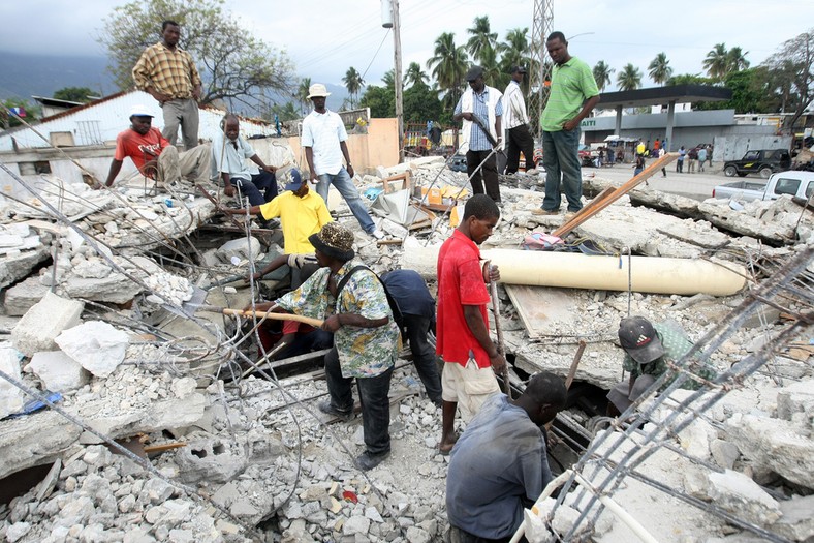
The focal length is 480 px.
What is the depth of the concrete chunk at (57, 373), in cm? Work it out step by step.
Opposite edges: (34, 354), (78, 388)
Real size ≈ 33.6 cm
Size in pixels = √((78 - 34)² + (388 - 354)²) = 56 px
Distance from the camera = focal length × real size / size in pixels = 480 × 33.6 / 56 = 288.0 cm
